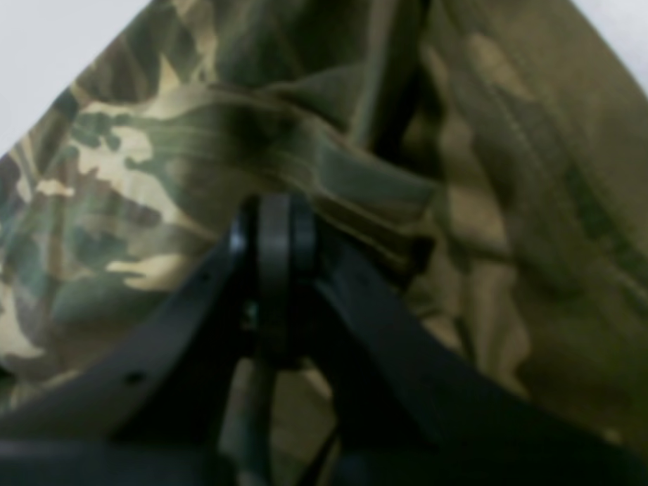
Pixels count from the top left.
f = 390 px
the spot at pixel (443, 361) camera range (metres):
0.063
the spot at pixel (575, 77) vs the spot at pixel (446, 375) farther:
spot at pixel (575, 77)
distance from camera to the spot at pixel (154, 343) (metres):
0.063
